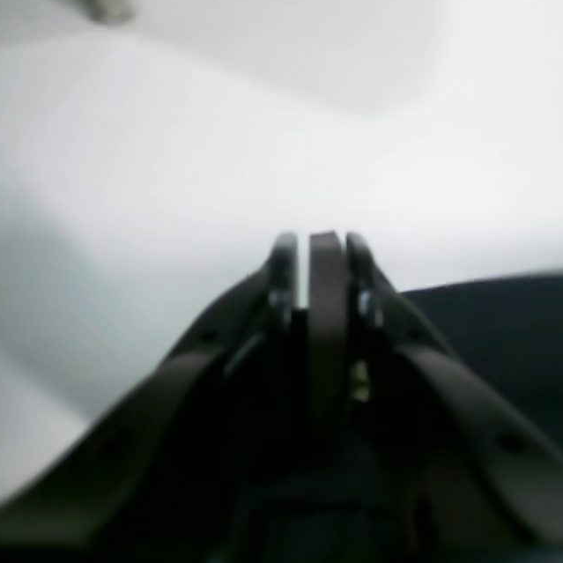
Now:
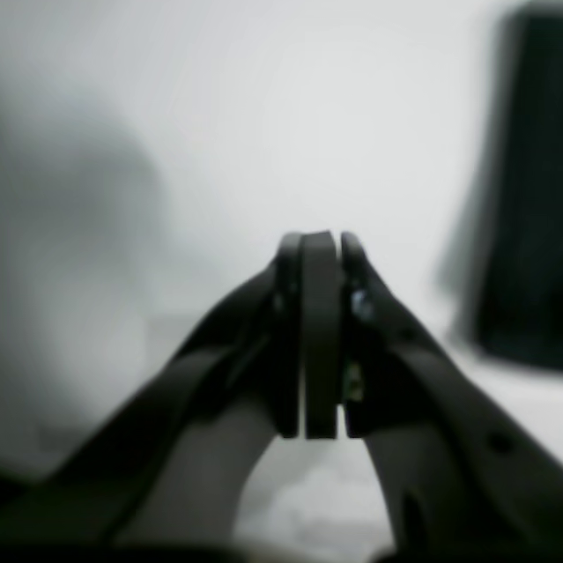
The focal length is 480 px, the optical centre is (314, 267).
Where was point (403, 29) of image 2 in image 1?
[181, 302]
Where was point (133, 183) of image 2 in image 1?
out of view
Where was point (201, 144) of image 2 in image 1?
out of view
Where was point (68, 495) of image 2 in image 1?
on the gripper
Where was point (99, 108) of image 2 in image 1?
out of view
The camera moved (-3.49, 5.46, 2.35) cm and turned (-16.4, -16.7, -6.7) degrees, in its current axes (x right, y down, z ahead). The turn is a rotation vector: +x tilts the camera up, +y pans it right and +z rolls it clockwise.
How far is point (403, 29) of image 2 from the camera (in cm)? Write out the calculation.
In image 1: (181, 302)
Lens distortion: small
Without the rotation = (181, 302) rotated by (16.4, 16.7, 6.7) degrees = (328, 156)
Parallax in y = 156 - 29 = 127 px
Pixels from centre = 156 - 267 = -111 px
Depth = (focal length × move down - pixels from centre × move ahead) / parallax = (480 × 5.46 - (-111) × 2.35) / 127 = (2620.8 - (-260.85)) / 127 = 2881.65 / 127 = 22.7 cm
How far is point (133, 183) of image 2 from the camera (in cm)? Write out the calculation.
In image 1: out of view, so can't triangulate
Depth by eye ≈ 26.7 cm
